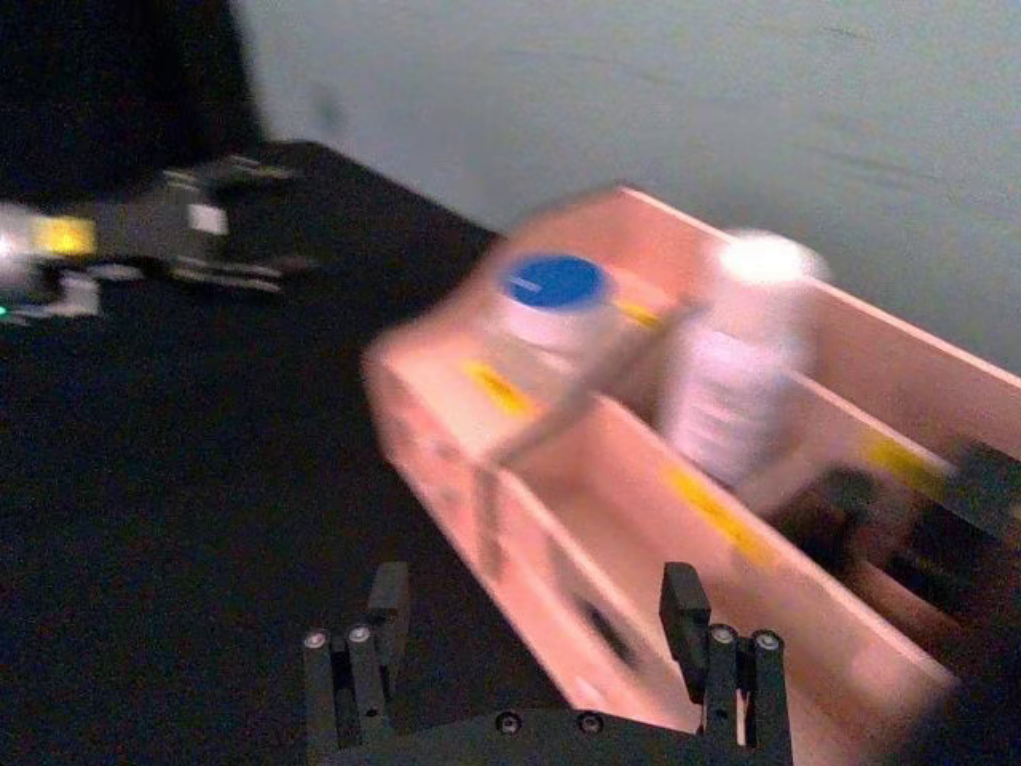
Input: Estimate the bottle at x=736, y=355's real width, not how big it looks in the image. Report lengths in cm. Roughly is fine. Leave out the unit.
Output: 5
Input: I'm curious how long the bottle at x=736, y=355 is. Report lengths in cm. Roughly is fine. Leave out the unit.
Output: 9
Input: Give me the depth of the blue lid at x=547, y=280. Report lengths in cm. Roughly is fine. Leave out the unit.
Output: 30
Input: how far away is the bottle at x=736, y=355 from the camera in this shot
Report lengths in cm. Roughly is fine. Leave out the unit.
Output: 22
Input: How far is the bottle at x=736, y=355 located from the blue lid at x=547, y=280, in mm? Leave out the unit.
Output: 107
